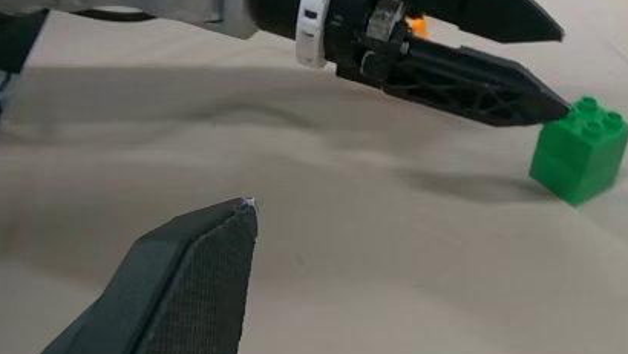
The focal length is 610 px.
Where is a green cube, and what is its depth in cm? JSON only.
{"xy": [581, 147], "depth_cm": 28.5}
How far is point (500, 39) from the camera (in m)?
0.316
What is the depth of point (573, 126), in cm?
29.0
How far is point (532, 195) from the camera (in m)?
0.302
